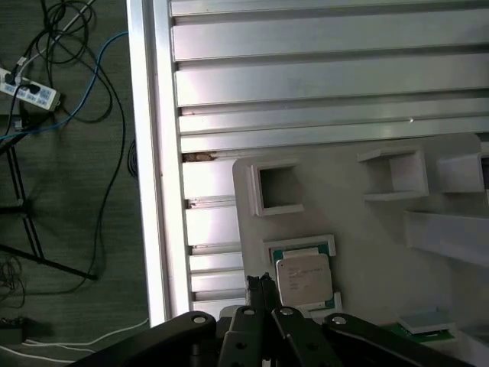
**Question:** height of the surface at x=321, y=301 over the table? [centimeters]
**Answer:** Around 2.1 centimetres

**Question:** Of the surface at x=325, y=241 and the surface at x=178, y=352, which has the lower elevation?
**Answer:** The surface at x=325, y=241

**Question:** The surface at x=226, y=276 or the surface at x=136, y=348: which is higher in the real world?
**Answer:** The surface at x=136, y=348

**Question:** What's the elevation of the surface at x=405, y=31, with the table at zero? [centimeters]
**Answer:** Around 0.0 centimetres

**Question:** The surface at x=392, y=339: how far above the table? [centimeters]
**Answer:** Around 16.7 centimetres

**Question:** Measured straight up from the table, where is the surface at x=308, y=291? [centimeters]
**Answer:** Around 2.2 centimetres

